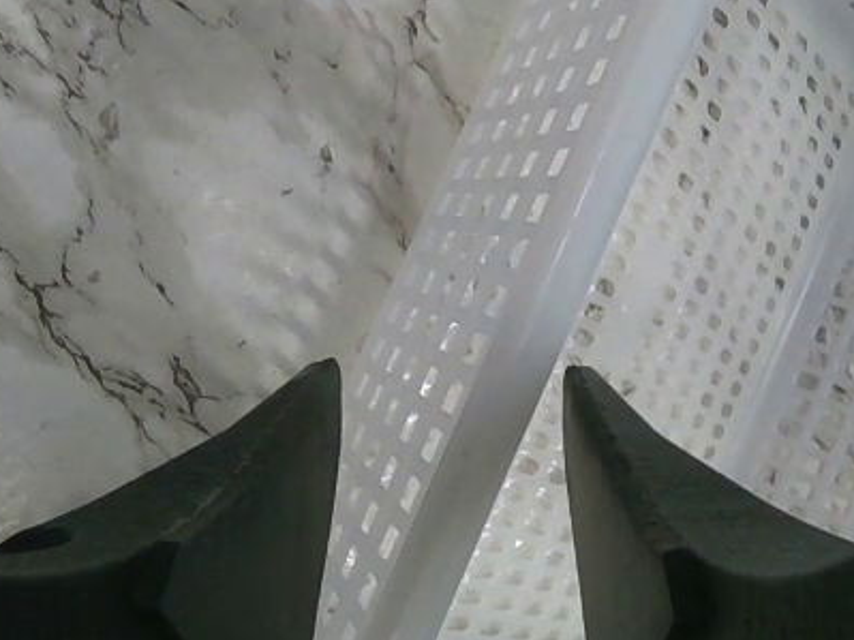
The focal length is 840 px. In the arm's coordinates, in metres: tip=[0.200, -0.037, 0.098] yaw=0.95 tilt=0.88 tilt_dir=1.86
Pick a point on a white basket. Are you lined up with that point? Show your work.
White basket: pixel (812, 148)
Where the gripper would land if it went straight down: (256, 288)
Error right in the image ~ 0.244 m
Error up in the image ~ 0.027 m
Image right, in the arm's axes = (cos(yaw), sin(yaw)) = (cos(0.95), sin(0.95)) = (0.582, 0.813)
Image up, in the arm's axes = (-sin(yaw), cos(yaw)) = (-0.813, 0.582)
Move = error right * image right + error up * image up = 0.244 * (0.582, 0.813) + 0.027 * (-0.813, 0.582) = (0.120, 0.214) m
Target = tip + move = (0.200, -0.037) + (0.120, 0.214) = (0.320, 0.177) m
Length of the move = sqrt(0.120**2 + 0.214**2) = 0.245 m
Lined up (within 0.02 m)? 0.245 >= 0.02, so no
